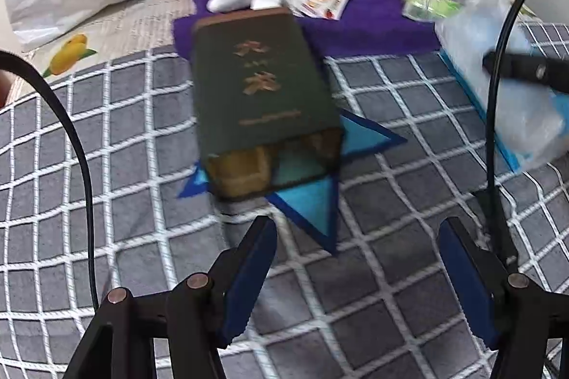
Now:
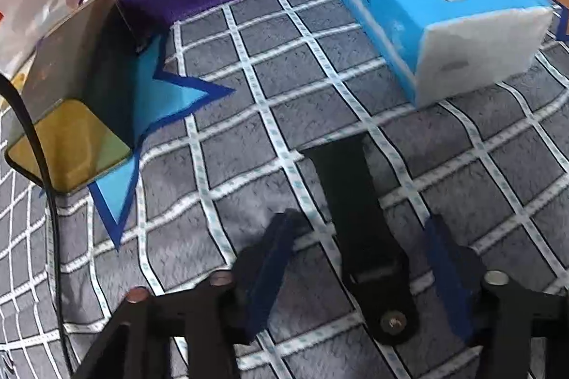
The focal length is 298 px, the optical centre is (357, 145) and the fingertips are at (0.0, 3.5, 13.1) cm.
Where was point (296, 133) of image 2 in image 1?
[461, 182]
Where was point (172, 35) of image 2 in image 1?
[330, 70]
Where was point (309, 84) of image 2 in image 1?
[456, 148]
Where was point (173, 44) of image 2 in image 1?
[336, 81]
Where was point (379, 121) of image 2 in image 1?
[500, 180]
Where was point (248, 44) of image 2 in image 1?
[407, 104]
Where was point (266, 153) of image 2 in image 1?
[446, 192]
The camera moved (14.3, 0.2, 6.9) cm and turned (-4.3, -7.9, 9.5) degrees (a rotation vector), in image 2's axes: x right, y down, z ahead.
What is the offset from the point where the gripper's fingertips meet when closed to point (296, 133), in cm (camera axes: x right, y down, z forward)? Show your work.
Same point in image 1: (461, 182)
Lens distortion: small
Corrected for the turn = (461, 182) rotated by (4.3, 7.9, -9.5) degrees = (512, 139)
Parallax in x = 512 - 296 = 216 px
Pixels from centre = 512 - 357 = 155 px
Depth = (focal length * move right - pixels from centre * move ahead) / parallax = (298 * 14.3 - 155 * 6.9) / 216 = (4261.4 - 1069.5) / 216 = 3191.9 / 216 = 14.8 cm
Right of the camera = (x - centre x) * depth / focal length = (296 - 357) * 14.8 / 298 = -3.0 cm
Down from the camera = (y - centre y) * depth / focal length = (133 - 145) * 14.8 / 298 = -0.6 cm
From the fingertips = (right, down, depth) - fingertips = (-3.0, -0.6, 14.8) - (0.0, 3.5, 13.1) = (-3.0, -4.1, 1.7) cm
Between the fingers? no
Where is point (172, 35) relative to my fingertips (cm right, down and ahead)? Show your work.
Same point in image 1: (330, 70)
Lens distortion: too large to triangulate
Depth ~ 18.7 cm
Right of the camera ~ -14.4 cm
Down from the camera ~ -8.6 cm
From the fingertips = (right, down, depth) - fingertips = (-14.4, -8.6, 18.7) - (0.0, 3.5, 13.1) = (-14.4, -12.1, 5.6) cm
Between the fingers? no
